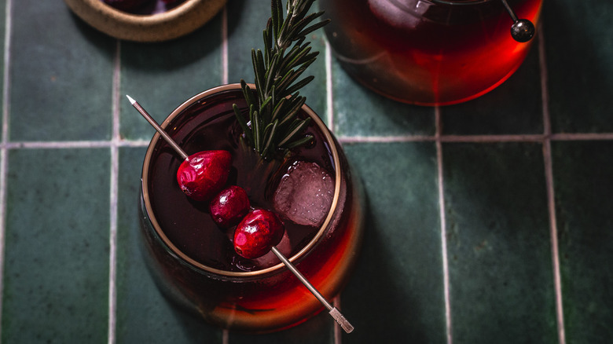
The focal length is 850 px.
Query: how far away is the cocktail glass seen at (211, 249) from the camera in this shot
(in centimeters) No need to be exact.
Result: 30 centimeters from the camera.
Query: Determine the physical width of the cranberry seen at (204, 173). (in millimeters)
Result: Looks like 16 millimeters.
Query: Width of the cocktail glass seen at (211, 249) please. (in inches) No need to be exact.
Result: My estimate is 3 inches.
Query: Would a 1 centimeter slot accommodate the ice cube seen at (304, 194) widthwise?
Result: nope
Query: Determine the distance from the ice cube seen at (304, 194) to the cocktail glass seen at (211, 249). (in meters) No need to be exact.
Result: Estimated: 0.04 meters.
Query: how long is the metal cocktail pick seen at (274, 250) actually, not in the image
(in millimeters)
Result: That's around 111 millimeters.
